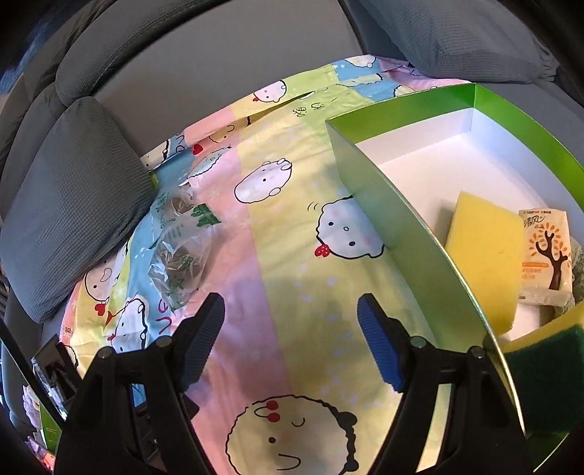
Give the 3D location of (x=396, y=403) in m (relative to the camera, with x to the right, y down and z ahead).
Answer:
(0.066, 0.107, 0.104)

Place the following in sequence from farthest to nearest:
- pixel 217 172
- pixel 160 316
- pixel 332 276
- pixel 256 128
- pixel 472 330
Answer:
pixel 256 128 > pixel 217 172 > pixel 160 316 > pixel 332 276 > pixel 472 330

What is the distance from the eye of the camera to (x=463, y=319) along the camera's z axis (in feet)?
0.241

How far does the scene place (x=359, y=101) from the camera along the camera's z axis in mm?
320

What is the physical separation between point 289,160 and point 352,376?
0.253 m

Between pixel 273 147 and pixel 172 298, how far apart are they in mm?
251

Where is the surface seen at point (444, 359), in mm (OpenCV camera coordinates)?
(58, 47, 62)

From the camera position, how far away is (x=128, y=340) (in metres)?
0.214

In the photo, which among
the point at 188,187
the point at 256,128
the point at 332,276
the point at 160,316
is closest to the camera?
the point at 332,276

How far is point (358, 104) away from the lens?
31.5 centimetres

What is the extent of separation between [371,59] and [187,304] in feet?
1.995

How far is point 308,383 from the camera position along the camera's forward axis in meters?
0.134

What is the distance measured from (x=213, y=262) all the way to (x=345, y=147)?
0.573 feet

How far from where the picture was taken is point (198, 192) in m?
0.333

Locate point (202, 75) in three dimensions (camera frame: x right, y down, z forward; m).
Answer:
(-0.204, -0.361, 0.369)

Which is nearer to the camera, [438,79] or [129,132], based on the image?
[438,79]

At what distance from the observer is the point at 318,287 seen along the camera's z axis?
0.568 ft

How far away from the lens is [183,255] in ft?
0.596

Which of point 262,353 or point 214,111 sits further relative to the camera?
point 214,111

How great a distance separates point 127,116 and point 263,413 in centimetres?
61.7

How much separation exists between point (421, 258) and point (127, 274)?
396 millimetres

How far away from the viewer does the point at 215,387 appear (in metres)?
0.153

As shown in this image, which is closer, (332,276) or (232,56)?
(332,276)
